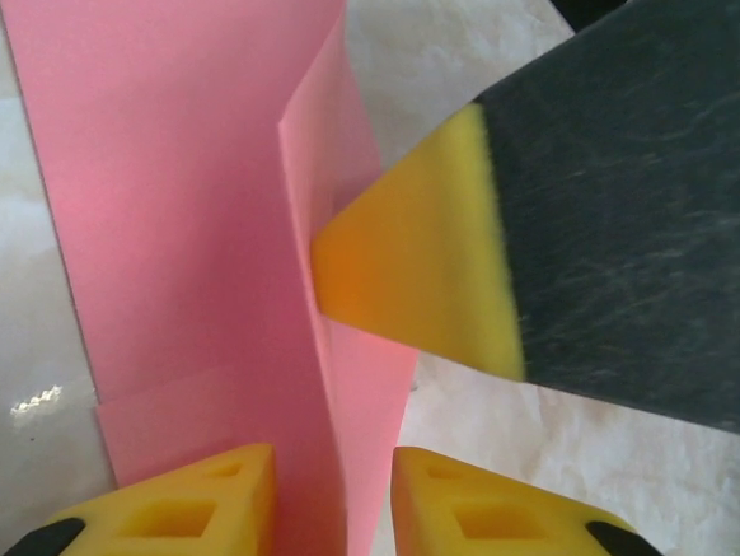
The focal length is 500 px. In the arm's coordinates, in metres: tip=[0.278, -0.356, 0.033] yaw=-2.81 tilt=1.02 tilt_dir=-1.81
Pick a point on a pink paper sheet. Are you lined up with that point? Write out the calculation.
Pink paper sheet: at (202, 132)
Going straight down, the gripper lands at: (297, 469)
Offset right in the picture ≈ -0.028 m
Offset up in the picture ≈ 0.070 m
Picture right, in the arm's axes = (cos(yaw), sin(yaw)) = (cos(-2.81), sin(-2.81)) = (-0.946, -0.326)
Picture up, in the arm's axes = (-sin(yaw), cos(yaw)) = (0.326, -0.946)
Move = offset right × picture right + offset up × picture up = -0.028 × (-0.946, -0.326) + 0.070 × (0.326, -0.946) = (0.049, -0.057) m
Goal = tip + move = (0.278, -0.356) + (0.049, -0.057) = (0.327, -0.413) m
Length of the move = √(0.049² + (-0.057)²) = 0.075 m
Lined up (within 0.02 m)? 0.075 ≥ 0.02, so no
